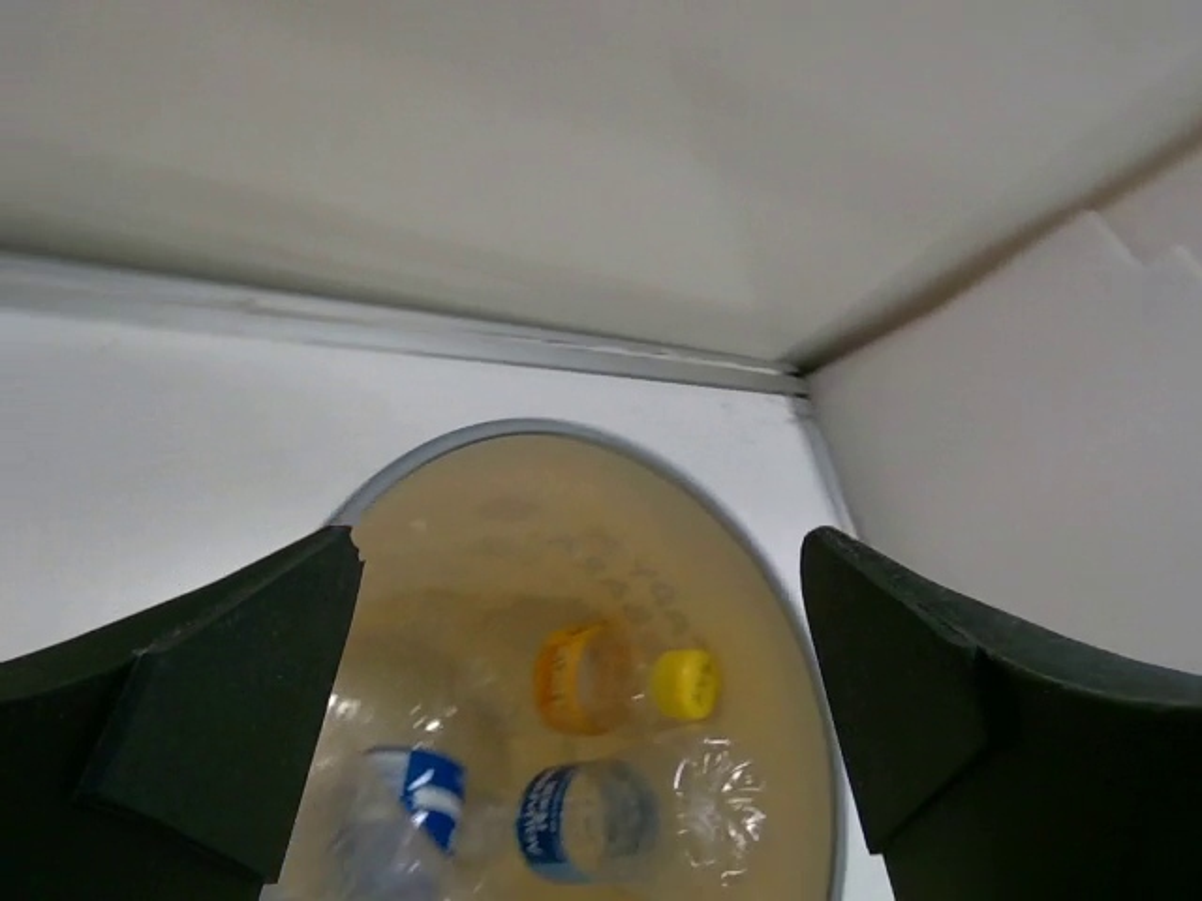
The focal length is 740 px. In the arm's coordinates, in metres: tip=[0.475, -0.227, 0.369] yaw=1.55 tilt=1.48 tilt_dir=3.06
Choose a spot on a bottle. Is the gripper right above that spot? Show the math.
Bottle: at (603, 684)
Spot straight below the gripper: (227, 780)
Error right in the image ≈ 0.147 m
Error up in the image ≈ 0.043 m
Image right, in the arm's axes = (cos(yaw), sin(yaw)) = (cos(1.55), sin(1.55)) = (0.021, 1.000)
Image up, in the arm's axes = (-sin(yaw), cos(yaw)) = (-1.000, 0.021)
Move = error right × image right + error up × image up = 0.147 × (0.021, 1.000) + 0.043 × (-1.000, 0.021) = (-0.040, 0.148) m
Target = tip + move = (0.475, -0.227) + (-0.040, 0.148) = (0.435, -0.079) m
Length of the move = √((-0.040)² + 0.148²) = 0.153 m
Lined up (within 0.02 m)? 0.153 ≥ 0.02, so no
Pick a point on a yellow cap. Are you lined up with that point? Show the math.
Yellow cap: at (686, 680)
Spot straight below the gripper: (227, 780)
Error right in the image ≈ 0.162 m
Error up in the image ≈ 0.035 m
Image right, in the arm's axes = (cos(yaw), sin(yaw)) = (cos(1.55), sin(1.55)) = (0.021, 1.000)
Image up, in the arm's axes = (-sin(yaw), cos(yaw)) = (-1.000, 0.021)
Move = error right × image right + error up × image up = 0.162 × (0.021, 1.000) + 0.035 × (-1.000, 0.021) = (-0.032, 0.163) m
Target = tip + move = (0.475, -0.227) + (-0.032, 0.163) = (0.443, -0.064) m
Length of the move = √((-0.032)² + 0.163²) = 0.166 m
Lined up (within 0.02 m)? 0.166 ≥ 0.02, so no
